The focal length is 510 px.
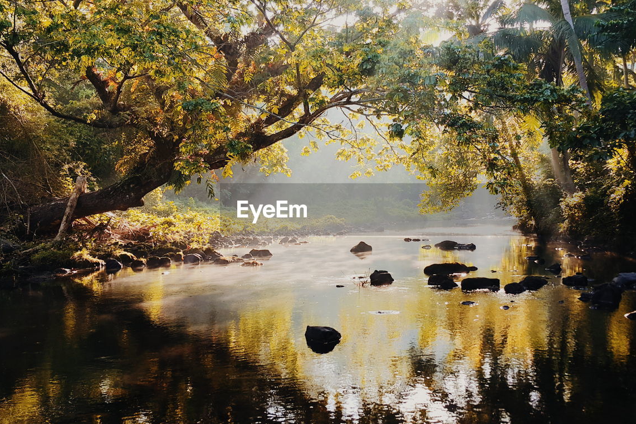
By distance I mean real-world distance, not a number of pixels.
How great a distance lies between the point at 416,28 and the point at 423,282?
735 centimetres

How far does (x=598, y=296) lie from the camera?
11578 millimetres

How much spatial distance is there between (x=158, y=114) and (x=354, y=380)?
466 inches

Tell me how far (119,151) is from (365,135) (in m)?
11.5

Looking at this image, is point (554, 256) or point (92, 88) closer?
point (554, 256)

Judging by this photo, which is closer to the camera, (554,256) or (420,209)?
(554,256)

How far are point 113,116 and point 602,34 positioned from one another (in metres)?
17.9

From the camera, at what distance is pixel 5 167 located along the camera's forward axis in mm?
19896

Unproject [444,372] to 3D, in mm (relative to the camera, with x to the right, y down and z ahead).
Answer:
(1844, 2343, 7392)

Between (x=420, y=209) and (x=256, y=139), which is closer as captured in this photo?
(x=256, y=139)

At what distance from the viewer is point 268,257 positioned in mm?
23728

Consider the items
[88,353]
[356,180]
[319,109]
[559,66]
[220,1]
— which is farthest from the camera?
[356,180]

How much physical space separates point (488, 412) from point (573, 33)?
68.9ft

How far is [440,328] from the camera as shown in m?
9.89

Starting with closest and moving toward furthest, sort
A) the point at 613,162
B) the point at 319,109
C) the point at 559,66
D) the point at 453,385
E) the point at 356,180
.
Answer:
the point at 453,385, the point at 319,109, the point at 613,162, the point at 559,66, the point at 356,180

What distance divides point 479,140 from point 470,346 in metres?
5.68

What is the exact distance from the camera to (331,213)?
61.3 meters

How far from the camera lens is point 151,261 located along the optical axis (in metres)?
21.4

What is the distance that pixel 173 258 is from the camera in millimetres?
22849

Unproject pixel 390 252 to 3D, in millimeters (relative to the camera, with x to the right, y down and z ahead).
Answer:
(3690, 2033, 25685)

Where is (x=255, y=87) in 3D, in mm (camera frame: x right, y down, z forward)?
(-1956, -3882, 15867)

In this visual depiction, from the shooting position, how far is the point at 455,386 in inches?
268

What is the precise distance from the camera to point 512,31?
967 inches
